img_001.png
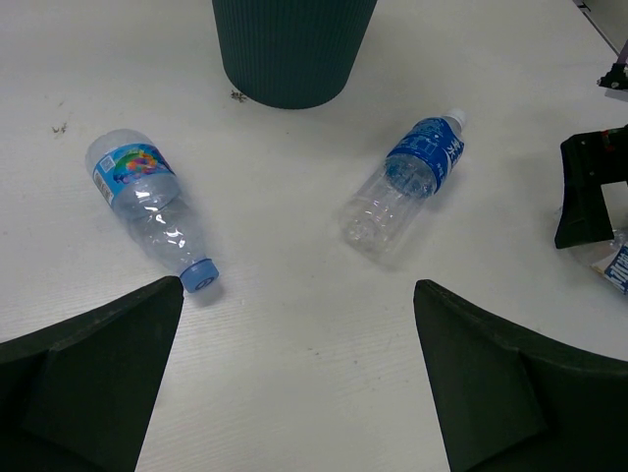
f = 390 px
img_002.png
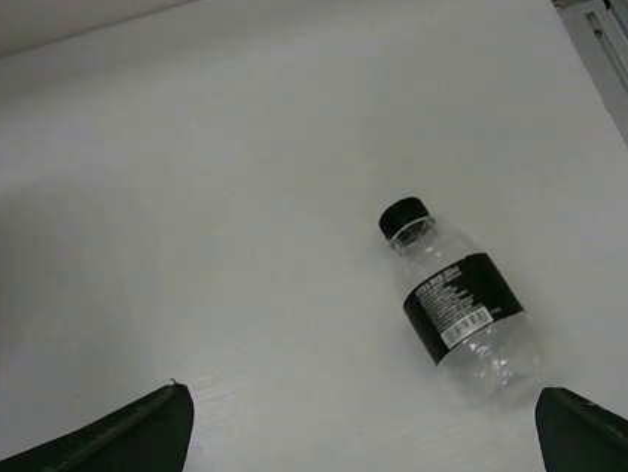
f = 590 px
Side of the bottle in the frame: right.
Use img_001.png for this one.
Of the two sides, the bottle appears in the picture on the left.
